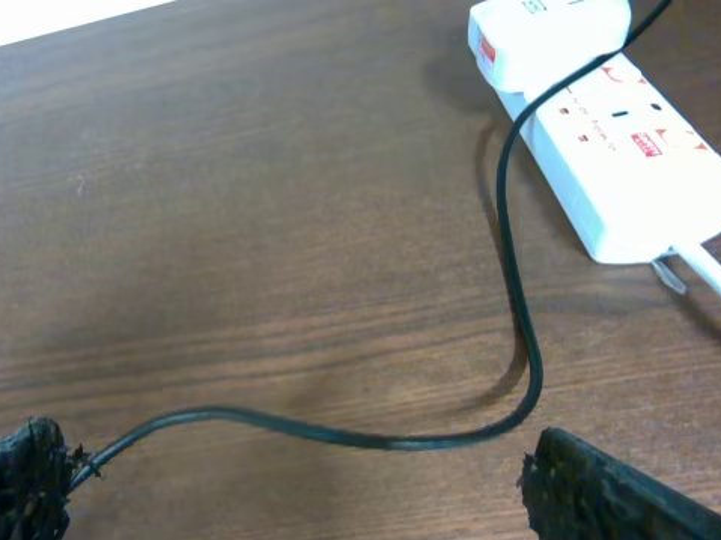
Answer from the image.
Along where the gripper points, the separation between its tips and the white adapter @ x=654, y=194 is 5 inches.
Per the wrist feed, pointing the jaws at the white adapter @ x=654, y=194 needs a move up.
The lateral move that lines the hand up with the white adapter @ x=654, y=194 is 6 inches right.
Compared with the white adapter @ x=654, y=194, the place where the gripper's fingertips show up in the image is lower.
